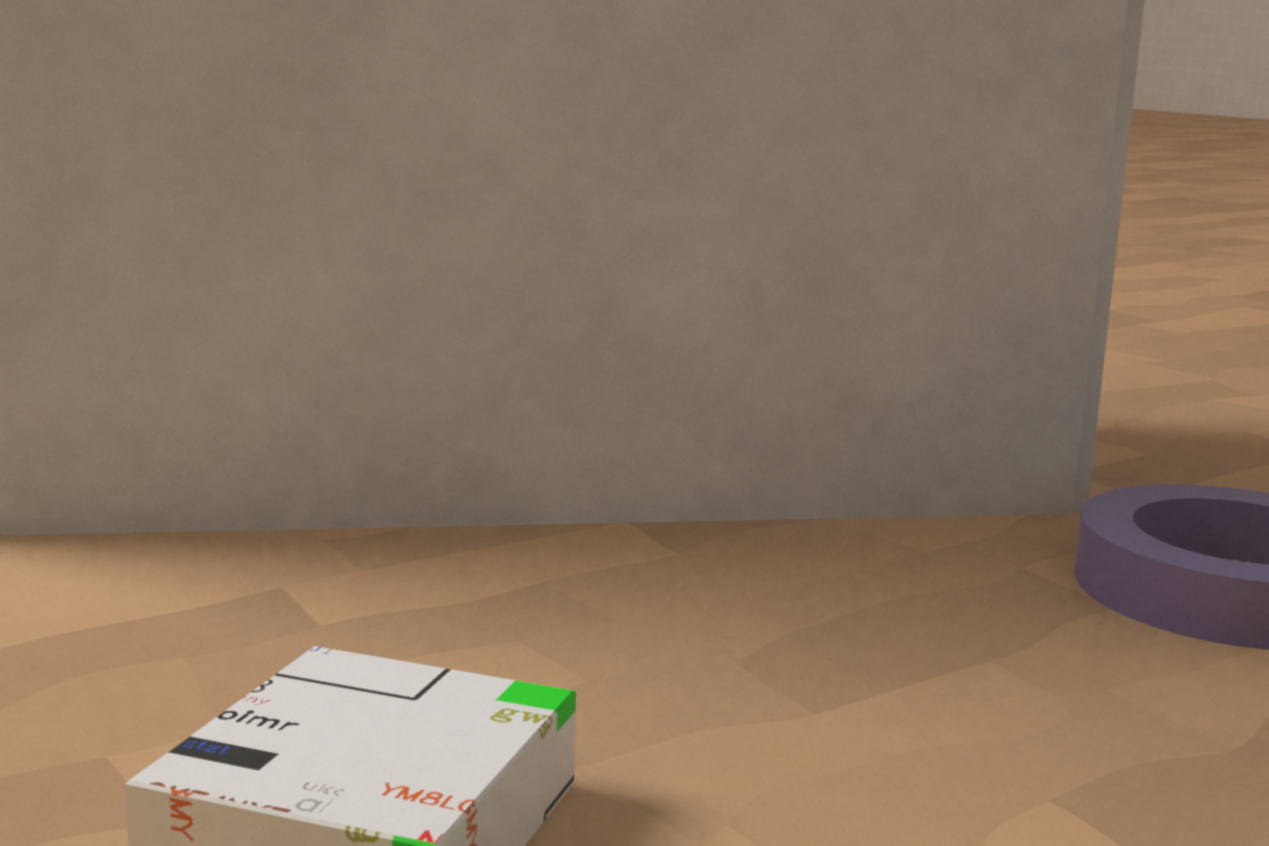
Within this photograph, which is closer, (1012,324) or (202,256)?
(202,256)

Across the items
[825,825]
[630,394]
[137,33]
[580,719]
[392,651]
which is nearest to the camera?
[825,825]

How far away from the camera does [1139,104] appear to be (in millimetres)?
4101

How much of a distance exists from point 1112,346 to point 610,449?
1.682 feet

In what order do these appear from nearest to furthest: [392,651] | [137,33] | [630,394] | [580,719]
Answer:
1. [580,719]
2. [392,651]
3. [137,33]
4. [630,394]

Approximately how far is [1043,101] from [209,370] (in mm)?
341

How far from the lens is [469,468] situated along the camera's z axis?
24.17 inches

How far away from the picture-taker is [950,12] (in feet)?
1.96

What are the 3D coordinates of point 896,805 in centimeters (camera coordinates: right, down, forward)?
(6.9, 10.1, 40.9)

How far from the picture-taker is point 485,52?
57.4 cm

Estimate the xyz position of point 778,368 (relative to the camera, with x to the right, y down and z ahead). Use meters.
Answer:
(0.058, -0.022, 0.624)

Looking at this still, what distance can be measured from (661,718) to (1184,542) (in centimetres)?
26.3

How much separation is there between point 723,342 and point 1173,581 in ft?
0.63

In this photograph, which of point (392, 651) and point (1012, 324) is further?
point (1012, 324)

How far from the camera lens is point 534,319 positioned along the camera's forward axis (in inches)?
23.73

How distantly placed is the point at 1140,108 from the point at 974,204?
12.332ft

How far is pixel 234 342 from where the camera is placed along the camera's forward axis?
58.7cm

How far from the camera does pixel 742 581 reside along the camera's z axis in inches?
22.37

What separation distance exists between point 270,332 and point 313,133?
7.7 cm

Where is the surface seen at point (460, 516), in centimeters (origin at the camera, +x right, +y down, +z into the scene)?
(-7.0, 3.7, 61.9)

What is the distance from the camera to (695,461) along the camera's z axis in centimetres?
62.8

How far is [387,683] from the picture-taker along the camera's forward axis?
408 mm

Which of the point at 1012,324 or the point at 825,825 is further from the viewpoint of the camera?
the point at 1012,324
